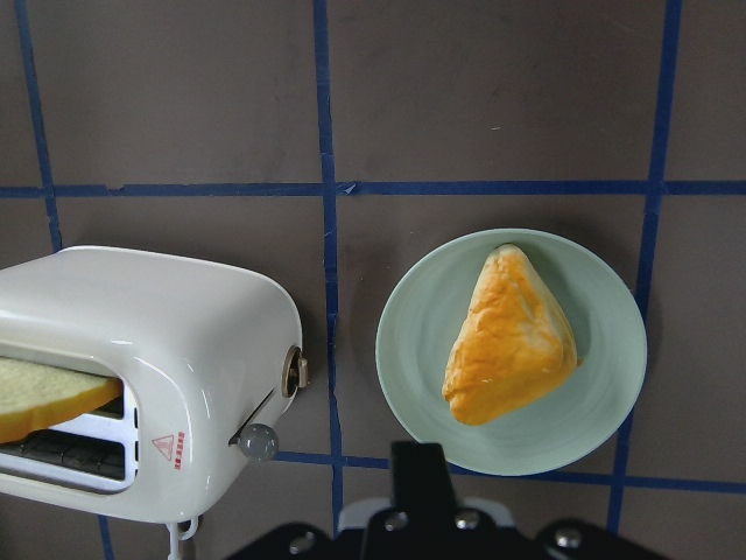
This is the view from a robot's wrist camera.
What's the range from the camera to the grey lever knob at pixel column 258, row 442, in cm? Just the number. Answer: 32.7
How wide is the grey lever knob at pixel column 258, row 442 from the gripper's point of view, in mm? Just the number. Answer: 25
